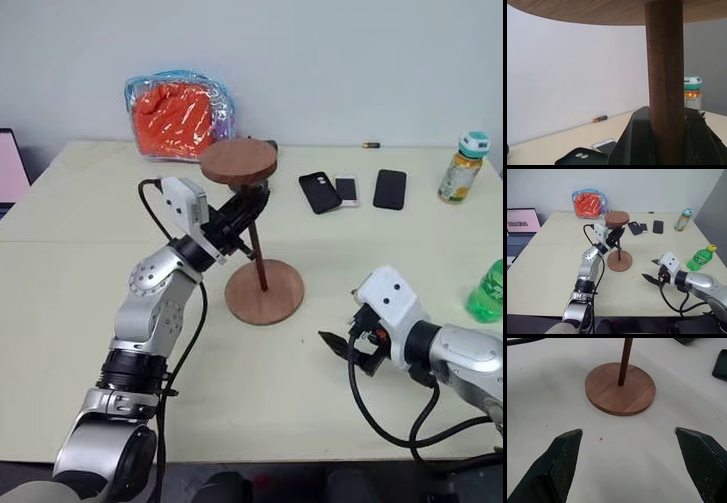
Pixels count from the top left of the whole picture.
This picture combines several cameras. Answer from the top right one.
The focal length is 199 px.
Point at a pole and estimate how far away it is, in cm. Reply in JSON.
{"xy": [664, 73], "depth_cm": 6.6}
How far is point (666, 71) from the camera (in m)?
0.07
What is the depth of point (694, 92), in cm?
57.1
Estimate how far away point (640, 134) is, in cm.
7.0
